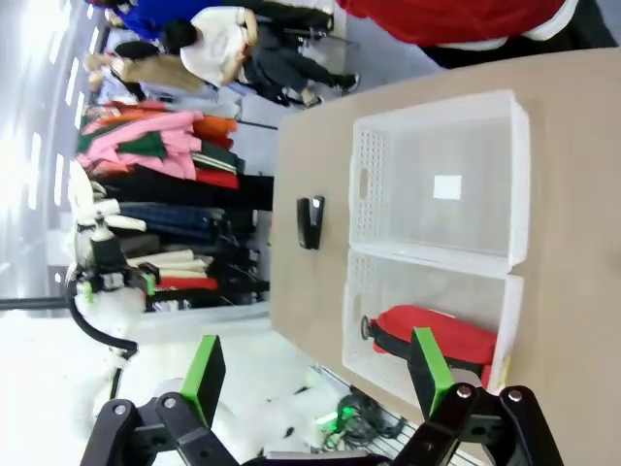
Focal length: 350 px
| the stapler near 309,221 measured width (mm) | 54 |
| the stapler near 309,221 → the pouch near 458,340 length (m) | 0.435 |
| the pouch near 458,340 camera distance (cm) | 41.0 |
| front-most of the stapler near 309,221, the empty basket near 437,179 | empty basket |
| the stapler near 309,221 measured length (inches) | 4.7 |
